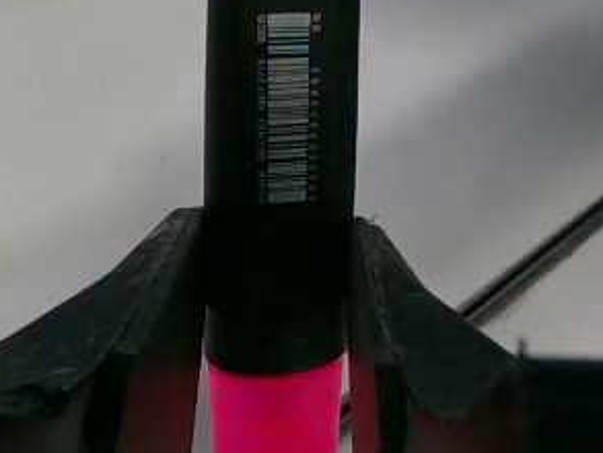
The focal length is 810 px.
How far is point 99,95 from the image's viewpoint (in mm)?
274

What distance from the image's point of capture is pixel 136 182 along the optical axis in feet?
0.912

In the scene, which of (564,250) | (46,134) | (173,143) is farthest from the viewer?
(564,250)

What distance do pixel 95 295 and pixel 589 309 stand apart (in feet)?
1.007

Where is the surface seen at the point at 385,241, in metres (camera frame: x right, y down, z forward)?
(0.014, 0.002, 0.131)

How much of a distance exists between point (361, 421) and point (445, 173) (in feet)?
0.803

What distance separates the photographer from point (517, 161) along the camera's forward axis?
0.358m

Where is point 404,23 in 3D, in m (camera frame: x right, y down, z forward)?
(0.043, -0.085, 0.334)

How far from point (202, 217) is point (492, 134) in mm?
236

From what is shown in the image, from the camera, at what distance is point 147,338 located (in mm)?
94

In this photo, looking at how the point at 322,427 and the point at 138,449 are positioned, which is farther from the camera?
the point at 322,427

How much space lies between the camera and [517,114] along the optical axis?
0.360 m

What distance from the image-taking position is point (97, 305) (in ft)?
0.328

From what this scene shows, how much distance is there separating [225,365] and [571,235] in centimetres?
26.1

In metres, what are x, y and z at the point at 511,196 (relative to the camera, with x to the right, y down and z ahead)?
(0.092, -0.013, 0.355)

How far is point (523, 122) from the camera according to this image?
1.186 feet

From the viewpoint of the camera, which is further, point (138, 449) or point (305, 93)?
point (305, 93)

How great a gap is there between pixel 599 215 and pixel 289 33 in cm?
29.6

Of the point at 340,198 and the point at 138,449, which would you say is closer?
the point at 138,449

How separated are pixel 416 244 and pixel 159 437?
23.5 centimetres

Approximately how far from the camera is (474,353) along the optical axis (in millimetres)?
86

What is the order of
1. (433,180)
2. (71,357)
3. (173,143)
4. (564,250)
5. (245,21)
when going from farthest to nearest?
(564,250) → (433,180) → (173,143) → (245,21) → (71,357)

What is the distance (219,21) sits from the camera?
123 millimetres
